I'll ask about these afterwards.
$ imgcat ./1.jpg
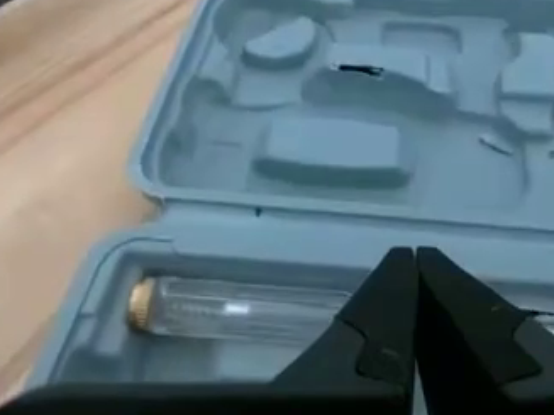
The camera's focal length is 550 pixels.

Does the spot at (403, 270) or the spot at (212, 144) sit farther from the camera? the spot at (212, 144)
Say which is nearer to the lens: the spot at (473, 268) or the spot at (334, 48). the spot at (473, 268)
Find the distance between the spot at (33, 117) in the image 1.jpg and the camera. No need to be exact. 21 cm
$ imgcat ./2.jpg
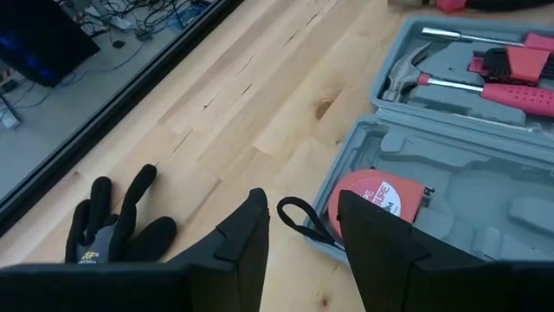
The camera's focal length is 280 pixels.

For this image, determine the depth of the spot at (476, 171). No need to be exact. 21 cm
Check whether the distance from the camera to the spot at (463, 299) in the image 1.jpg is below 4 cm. no
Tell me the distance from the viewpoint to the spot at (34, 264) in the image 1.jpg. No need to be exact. 17 cm
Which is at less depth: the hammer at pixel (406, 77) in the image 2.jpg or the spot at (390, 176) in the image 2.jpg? the spot at (390, 176) in the image 2.jpg
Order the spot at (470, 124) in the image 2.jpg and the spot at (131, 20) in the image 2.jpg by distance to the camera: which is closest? the spot at (470, 124) in the image 2.jpg
